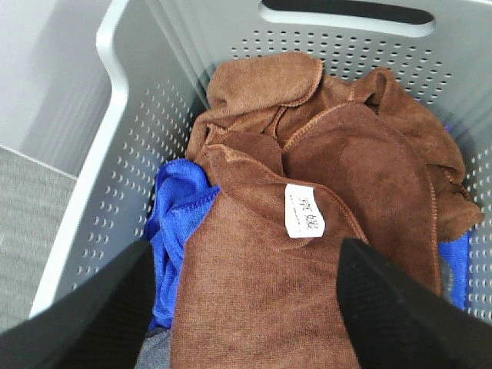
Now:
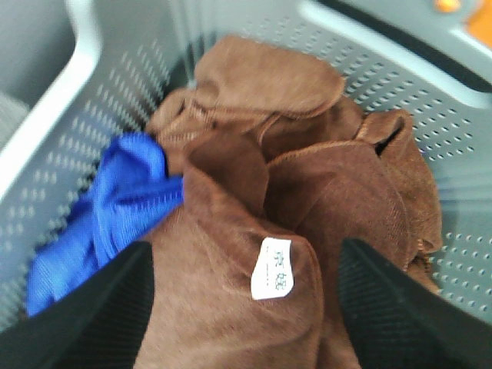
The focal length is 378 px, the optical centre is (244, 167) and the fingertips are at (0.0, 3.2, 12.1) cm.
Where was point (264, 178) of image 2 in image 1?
[277, 151]
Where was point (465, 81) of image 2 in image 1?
[402, 19]
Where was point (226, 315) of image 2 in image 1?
[286, 277]
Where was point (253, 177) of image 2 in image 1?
[268, 153]
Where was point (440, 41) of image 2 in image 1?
out of view
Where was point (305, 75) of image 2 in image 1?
[288, 67]
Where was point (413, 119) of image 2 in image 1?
[391, 72]
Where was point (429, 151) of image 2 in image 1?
[423, 96]
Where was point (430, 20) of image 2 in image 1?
out of view
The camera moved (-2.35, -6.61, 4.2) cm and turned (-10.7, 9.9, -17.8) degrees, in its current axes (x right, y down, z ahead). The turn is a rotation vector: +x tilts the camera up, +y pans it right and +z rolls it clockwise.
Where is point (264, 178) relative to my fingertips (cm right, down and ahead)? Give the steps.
Match in image 1: (277, 151)
Lens distortion: small
Without the rotation = (277, 151) rotated by (10.7, -9.9, 17.8) degrees = (227, 81)
Disparity in y = 81 - 178 = -97 px
Pixels from centre = 81 - 167 = -86 px
Depth = (focal length · move down - pixels from centre · move ahead) / disparity = (378 · (-6.61) - (-86) · 4.2) / (-97) = (-2498.58 - (-361.2)) / (-97) = -2137.38 / (-97) = 22.0 cm
Right of the camera = (x - centre x) · depth / focal length = (264 - 244) · 22.0 / 378 = 1.2 cm
Down from the camera = (y - centre y) · depth / focal length = (178 - 167) · 22.0 / 378 = 0.6 cm
From the fingertips = (right, down, depth) - fingertips = (1.2, 0.6, 22.0) - (0.0, 3.2, 12.1) = (1.2, -2.6, 9.9) cm
Between the fingers? no
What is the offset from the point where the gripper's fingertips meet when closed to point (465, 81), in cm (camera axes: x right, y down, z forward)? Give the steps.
Match in image 1: (402, 19)
Lens distortion: small
Without the rotation = (402, 19) rotated by (10.7, -9.9, 17.8) degrees = (388, -7)
Disparity in y = -7 - 81 = -88 px
Pixels from centre = -7 - 167 = -174 px
Depth = (focal length · move down - pixels from centre · move ahead) / disparity = (378 · (-6.61) - (-174) · 4.2) / (-88) = (-2498.58 - (-730.8)) / (-88) = -1767.78 / (-88) = 20.1 cm
Right of the camera ≈ 11.6 cm
Down from the camera ≈ -4.5 cm
From the fingertips = (right, down, depth) - fingertips = (11.6, -4.5, 20.1) - (0.0, 3.2, 12.1) = (11.6, -7.7, 8.0) cm
Between the fingers? no
